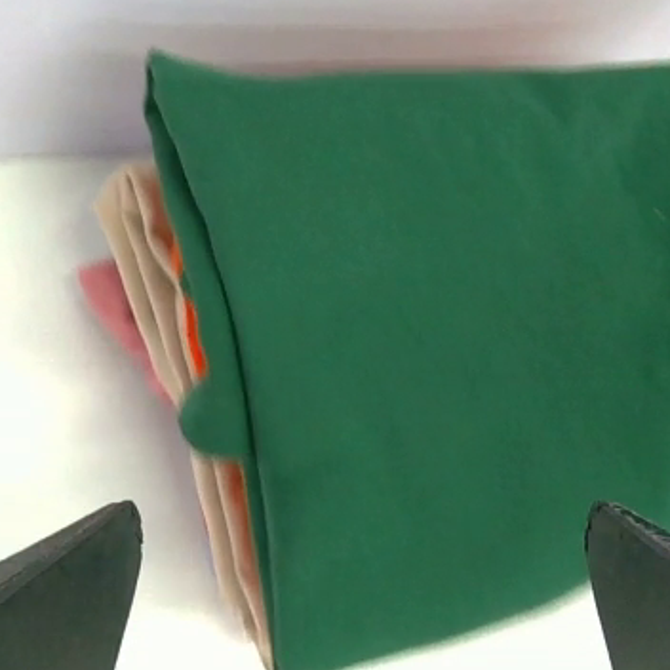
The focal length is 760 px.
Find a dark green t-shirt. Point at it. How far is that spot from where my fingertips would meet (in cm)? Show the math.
Where the fingertips would meet: at (351, 516), depth ≈ 14.9 cm
Dark green t-shirt: at (499, 345), depth ≈ 27.6 cm
Forward = object depth − fingertip depth = 27.6 − 14.9 = 12.7 cm
Right of the fingertips ≈ 5.3 cm
Down from the fingertips ≈ -4.8 cm
Straight-line distance = √(forward² + right² + down²) = √(12.7² + 5.3² + (-4.8)²) = 14.6 cm
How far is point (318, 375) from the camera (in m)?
0.244
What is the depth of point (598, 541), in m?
0.144
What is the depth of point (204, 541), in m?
0.348
